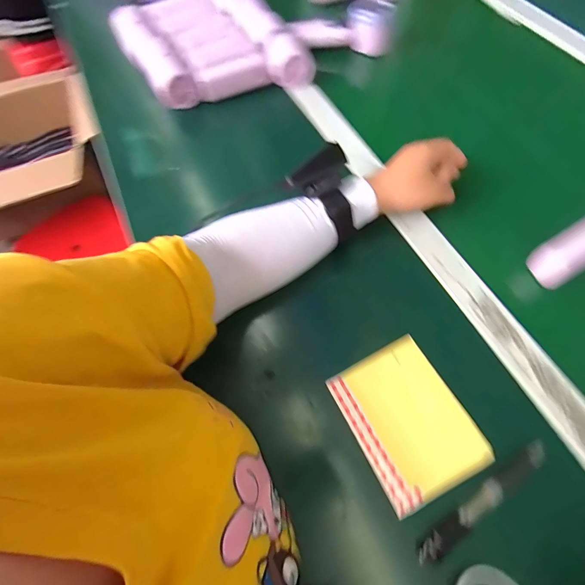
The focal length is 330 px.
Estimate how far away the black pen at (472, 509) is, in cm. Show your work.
Edge pixels: (418, 561), (542, 444)
True size parallel to the image plane ≈ 14.0 cm
Apparent size = √((542 - 418)² + (561 - 444)²) = 170 px
Depth = focal length · true size / apparent size = 330 · 14.0 / 170 = 27.2 cm
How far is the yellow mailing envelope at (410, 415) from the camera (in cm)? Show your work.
Edge pixels: (371, 354), (449, 489)
True size parallel to the image plane ≈ 14.5 cm
Apparent size = √((449 - 371)² + (489 - 354)²) = 156 px
Depth = focal length · true size / apparent size = 330 · 14.5 / 156 = 30.7 cm
